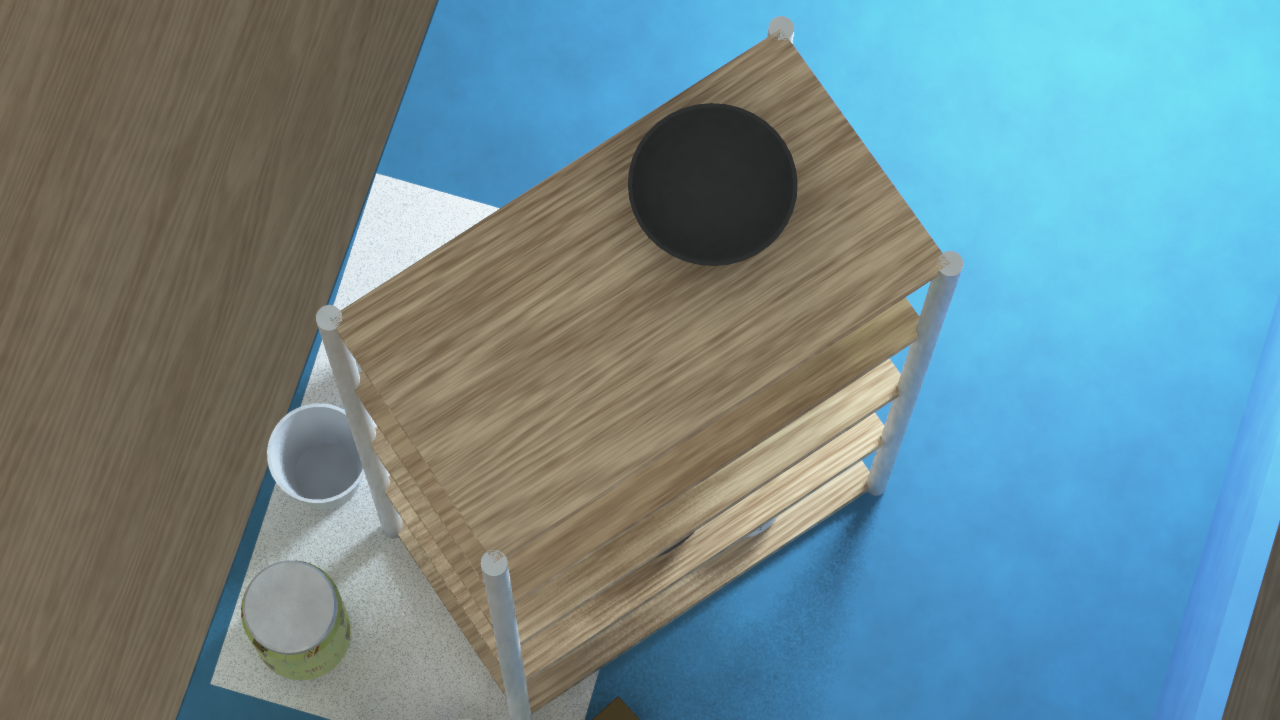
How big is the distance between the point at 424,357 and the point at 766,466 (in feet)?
1.44

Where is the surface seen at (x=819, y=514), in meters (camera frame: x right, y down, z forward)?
(0.158, 0.136, 3.187)

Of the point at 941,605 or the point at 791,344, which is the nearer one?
the point at 791,344

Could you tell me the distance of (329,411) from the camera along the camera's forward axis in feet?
10.29

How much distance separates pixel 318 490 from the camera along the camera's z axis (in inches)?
126.00

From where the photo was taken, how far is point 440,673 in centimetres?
316.6

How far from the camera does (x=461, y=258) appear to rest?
249.4 centimetres

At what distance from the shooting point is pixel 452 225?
3.26 meters

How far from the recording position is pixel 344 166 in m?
4.00

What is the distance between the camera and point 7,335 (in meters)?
3.95

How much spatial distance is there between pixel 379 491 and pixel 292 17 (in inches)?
45.97

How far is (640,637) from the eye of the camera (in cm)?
315.9

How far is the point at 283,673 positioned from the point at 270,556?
0.374ft

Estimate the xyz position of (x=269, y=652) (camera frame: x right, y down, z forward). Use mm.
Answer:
(-312, 246, 3052)

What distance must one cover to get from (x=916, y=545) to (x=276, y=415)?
98.1 cm

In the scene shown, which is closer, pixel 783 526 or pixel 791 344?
pixel 791 344

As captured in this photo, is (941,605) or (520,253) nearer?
(520,253)

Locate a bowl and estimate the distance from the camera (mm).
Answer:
(712, 184), 2504 mm
